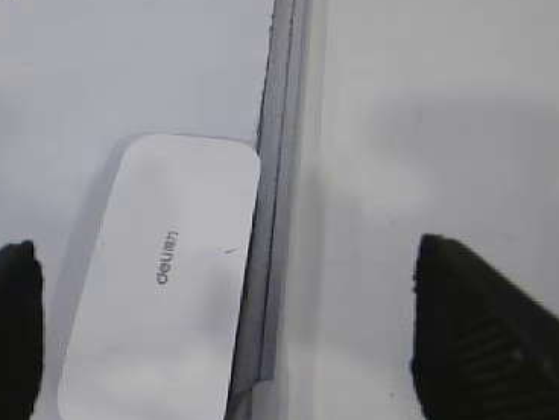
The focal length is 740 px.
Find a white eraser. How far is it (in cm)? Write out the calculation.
Position in the image: (161, 291)
Opposite edges: (86, 278), (240, 303)
Span in the image = √((240 - 86)² + (303 - 278)²) = 156 px
Actual span ≈ 6.1 cm
Depth = focal length · actual span / span in the image = 740 · 6.1 / 156 = 28.9 cm
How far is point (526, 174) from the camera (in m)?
0.351
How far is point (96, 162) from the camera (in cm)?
36.3
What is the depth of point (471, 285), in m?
0.099
